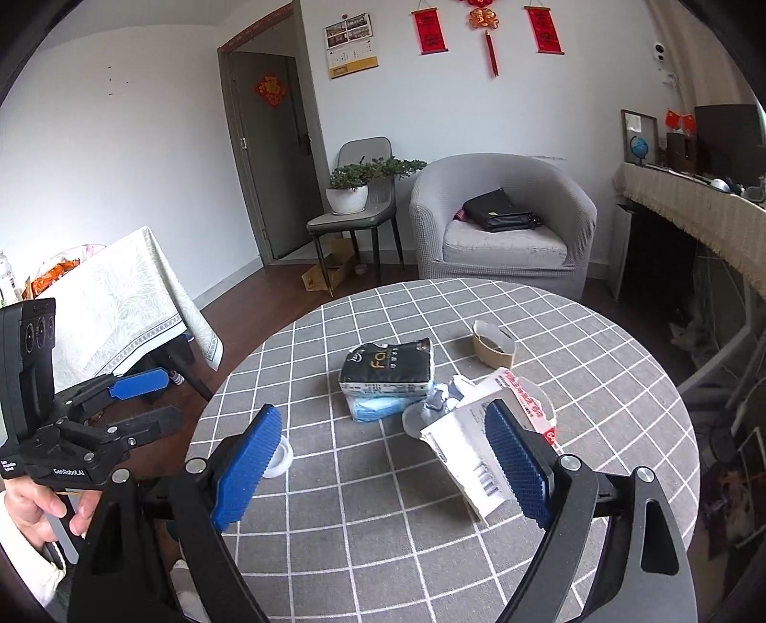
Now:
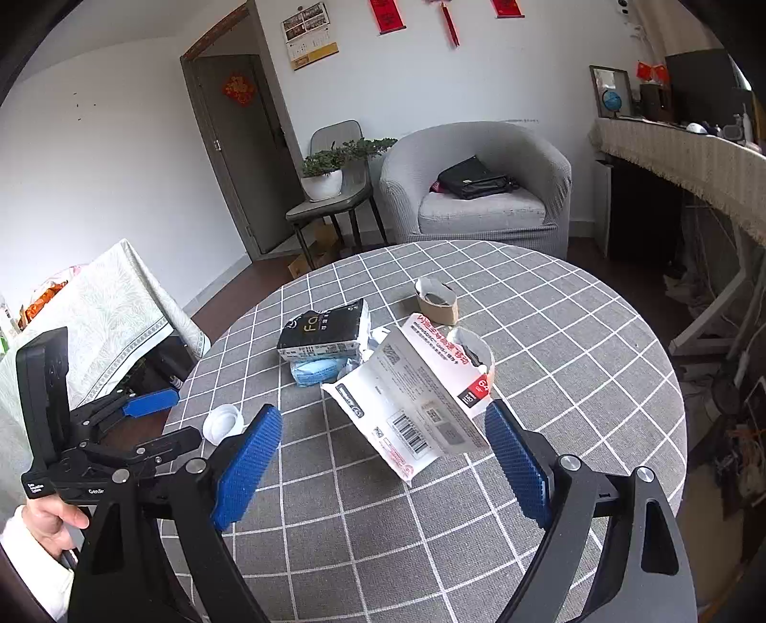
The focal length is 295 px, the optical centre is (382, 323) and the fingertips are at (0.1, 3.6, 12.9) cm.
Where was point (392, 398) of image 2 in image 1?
[474, 447]
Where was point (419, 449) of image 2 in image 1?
[490, 493]
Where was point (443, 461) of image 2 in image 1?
[509, 503]
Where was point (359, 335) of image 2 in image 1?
[431, 378]
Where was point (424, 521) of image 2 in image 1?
[495, 558]
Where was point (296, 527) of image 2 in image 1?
[364, 567]
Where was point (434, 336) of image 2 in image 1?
[517, 390]
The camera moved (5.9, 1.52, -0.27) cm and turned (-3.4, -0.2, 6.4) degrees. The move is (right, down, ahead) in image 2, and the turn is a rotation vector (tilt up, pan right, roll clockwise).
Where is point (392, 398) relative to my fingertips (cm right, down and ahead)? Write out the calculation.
Match in image 1: (474, 447)
Lens distortion: too large to triangulate
Depth by eye ≈ 17.0 cm
Right of the camera = (x − centre x) × depth ÷ focal length = (392 − 382) × 17.0 ÷ 295 = 0.6 cm
Down from the camera = (y − centre y) × depth ÷ focal length = (398 − 323) × 17.0 ÷ 295 = 4.3 cm
Offset = (right, down, depth) − fingertips = (0.6, 4.3, 17.0) − (0.1, 3.6, 12.9) = (0.5, 0.7, 4.1) cm
Would the fingertips close on that exact spot? no
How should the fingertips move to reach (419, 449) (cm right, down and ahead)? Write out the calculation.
Match in image 1: (490, 493)
Lens distortion: too large to triangulate
Depth by eye ≈ 16.4 cm
Right of the camera ≈ 2.2 cm
Down from the camera ≈ 7.6 cm
Offset = (right, down, depth) − fingertips = (2.2, 7.6, 16.4) − (0.1, 3.6, 12.9) = (2.1, 4.0, 3.5) cm
Would the fingertips close on that exact spot? no
